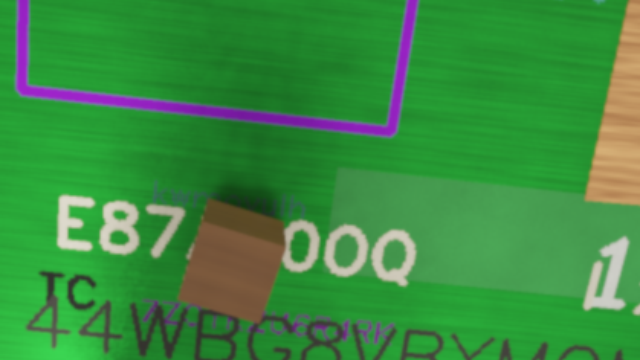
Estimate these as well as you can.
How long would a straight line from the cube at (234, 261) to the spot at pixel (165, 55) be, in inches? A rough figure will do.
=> Around 3 inches
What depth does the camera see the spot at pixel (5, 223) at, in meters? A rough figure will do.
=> Around 0.24 meters
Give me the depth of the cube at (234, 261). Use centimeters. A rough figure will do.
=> Around 22 centimeters
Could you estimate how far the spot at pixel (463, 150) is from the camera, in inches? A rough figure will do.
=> Around 10 inches
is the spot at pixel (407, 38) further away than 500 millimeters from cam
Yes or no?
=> No
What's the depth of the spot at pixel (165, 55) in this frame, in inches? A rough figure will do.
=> Around 9 inches
